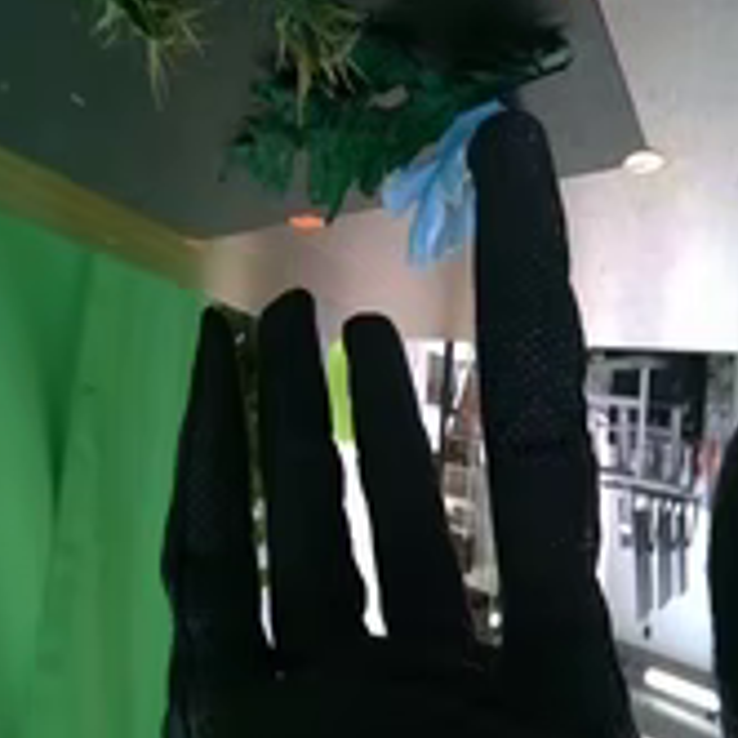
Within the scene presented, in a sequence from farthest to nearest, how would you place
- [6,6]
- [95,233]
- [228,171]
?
[95,233]
[228,171]
[6,6]

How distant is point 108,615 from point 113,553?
83mm

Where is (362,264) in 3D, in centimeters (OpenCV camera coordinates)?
(-0.4, -4.0, 34.2)

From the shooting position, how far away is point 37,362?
1.109 m

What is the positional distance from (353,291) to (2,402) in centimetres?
100.5

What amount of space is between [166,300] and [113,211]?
1.013 metres

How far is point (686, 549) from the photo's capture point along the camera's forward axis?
3.337 meters

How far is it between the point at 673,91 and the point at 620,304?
174mm

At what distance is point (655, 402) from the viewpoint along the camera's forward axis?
9.473ft

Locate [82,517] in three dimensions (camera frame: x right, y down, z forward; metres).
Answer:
(-0.650, 0.191, 1.168)

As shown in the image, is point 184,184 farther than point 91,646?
No

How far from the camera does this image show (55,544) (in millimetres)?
1135

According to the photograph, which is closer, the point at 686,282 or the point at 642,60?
the point at 642,60

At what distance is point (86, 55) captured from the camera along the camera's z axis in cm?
19.6

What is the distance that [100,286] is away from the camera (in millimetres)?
1187

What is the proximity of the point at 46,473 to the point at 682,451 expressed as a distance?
10.691 ft

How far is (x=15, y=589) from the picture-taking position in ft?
3.572

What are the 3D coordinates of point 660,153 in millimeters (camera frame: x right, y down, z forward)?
(103, -43, 172)

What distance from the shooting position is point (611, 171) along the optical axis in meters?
0.188

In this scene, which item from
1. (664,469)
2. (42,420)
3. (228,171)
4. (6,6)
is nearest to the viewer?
(6,6)

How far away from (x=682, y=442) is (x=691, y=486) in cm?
27.1

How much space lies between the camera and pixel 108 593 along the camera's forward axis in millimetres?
1204

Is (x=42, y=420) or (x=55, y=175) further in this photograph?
(x=42, y=420)
